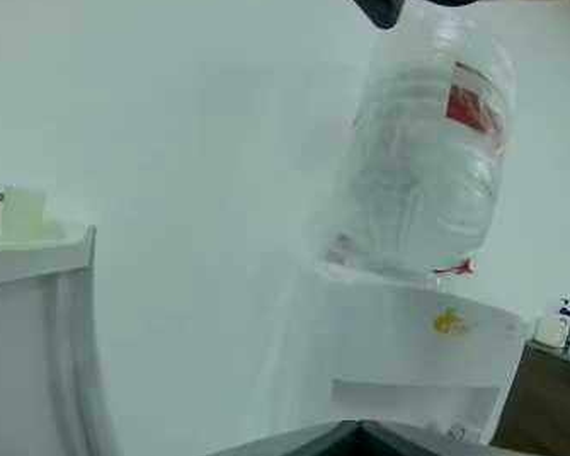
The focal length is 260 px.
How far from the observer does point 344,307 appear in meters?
0.23

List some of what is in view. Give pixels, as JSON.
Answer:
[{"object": "dispenser", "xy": [407, 356]}]

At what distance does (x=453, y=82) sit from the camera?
0.28 metres

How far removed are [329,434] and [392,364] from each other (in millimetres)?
186

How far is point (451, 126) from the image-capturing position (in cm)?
27.7

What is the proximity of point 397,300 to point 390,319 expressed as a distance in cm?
2.0

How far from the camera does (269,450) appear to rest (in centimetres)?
6.9

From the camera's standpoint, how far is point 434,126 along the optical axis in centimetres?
28.0

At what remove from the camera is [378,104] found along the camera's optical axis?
1.043ft

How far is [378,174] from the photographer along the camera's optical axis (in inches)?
11.72

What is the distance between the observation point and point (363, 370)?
22.1 cm

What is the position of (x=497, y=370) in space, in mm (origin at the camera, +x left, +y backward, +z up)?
(-285, -231, -181)

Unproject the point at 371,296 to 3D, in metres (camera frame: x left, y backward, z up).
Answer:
(-0.081, -0.226, -0.063)
